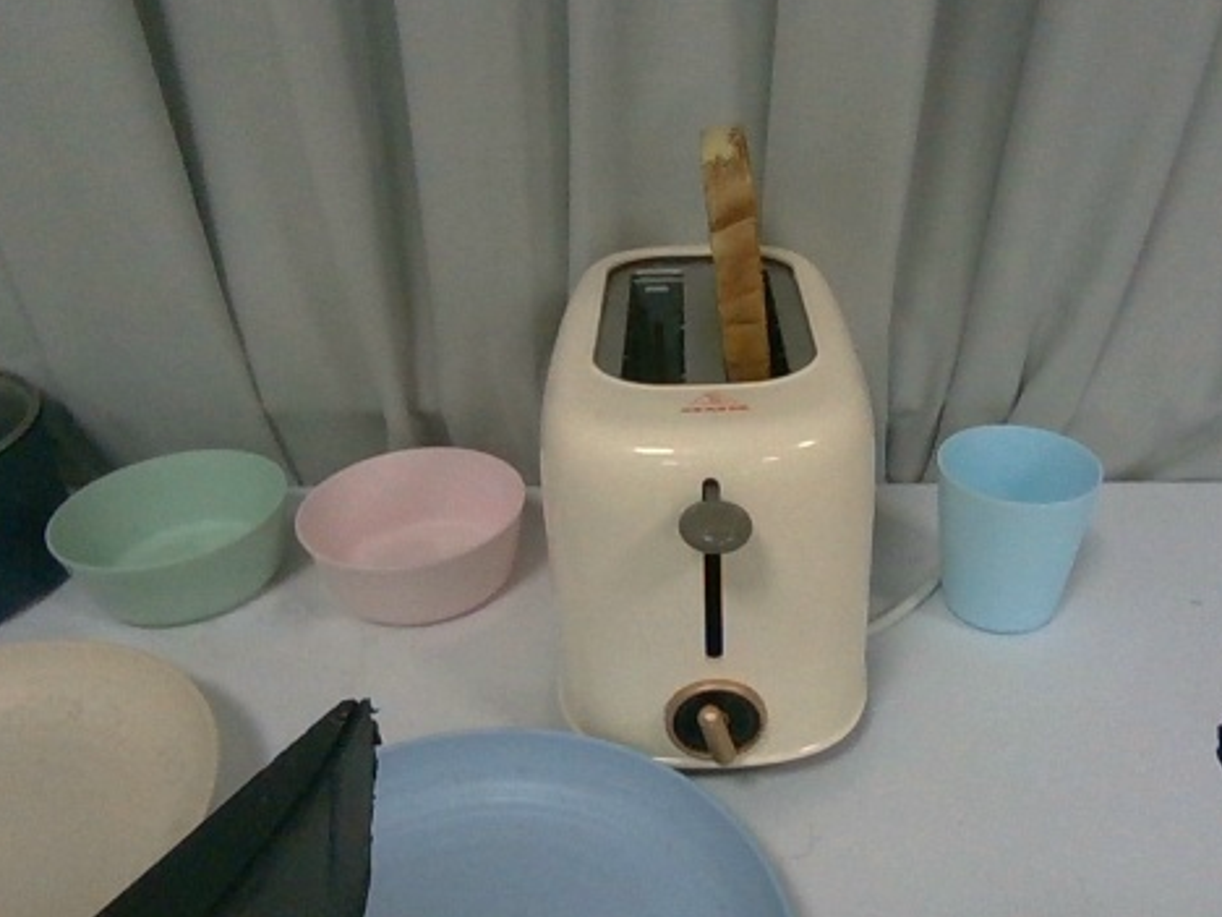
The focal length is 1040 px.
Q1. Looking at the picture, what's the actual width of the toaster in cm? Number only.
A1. 12.0

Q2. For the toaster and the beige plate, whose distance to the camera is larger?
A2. beige plate

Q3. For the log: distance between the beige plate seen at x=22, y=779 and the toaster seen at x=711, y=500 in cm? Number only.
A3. 31.6

